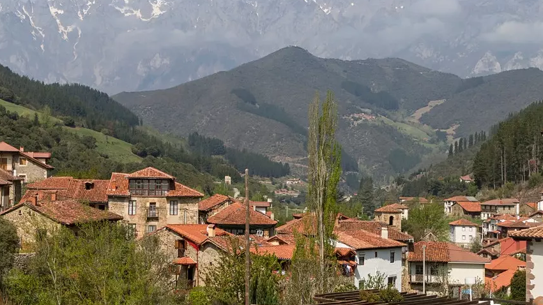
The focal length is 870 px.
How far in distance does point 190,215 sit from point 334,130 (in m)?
41.2

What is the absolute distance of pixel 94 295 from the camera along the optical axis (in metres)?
39.1

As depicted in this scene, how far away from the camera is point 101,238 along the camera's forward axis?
137ft

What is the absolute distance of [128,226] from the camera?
2275 inches

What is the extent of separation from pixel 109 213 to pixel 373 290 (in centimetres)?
4619

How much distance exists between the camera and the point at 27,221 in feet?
194

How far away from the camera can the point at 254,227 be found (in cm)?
7275

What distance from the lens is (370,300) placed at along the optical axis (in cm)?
2467

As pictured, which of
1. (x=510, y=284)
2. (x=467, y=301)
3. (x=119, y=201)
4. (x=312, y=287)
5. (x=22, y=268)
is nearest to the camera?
(x=467, y=301)

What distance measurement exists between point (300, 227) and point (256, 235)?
9673 mm

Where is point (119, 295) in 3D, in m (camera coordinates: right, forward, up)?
(-6.38, 36.58, -6.03)

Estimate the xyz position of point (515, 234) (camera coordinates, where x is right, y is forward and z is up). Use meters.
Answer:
(8.97, 31.96, -3.01)

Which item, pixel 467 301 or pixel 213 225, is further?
pixel 213 225

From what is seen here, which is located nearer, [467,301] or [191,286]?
[467,301]

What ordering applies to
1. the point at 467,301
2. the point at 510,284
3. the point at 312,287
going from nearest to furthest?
the point at 467,301 < the point at 312,287 < the point at 510,284

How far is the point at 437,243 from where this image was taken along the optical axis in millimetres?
72356

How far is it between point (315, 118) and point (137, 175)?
4034 centimetres

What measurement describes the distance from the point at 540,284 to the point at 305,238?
952cm

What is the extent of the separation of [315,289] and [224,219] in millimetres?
36364

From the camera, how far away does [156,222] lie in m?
74.3

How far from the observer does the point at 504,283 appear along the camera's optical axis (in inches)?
2730

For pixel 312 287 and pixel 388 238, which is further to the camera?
pixel 388 238

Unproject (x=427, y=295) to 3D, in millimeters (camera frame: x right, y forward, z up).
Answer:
(4781, 26663, -4390)
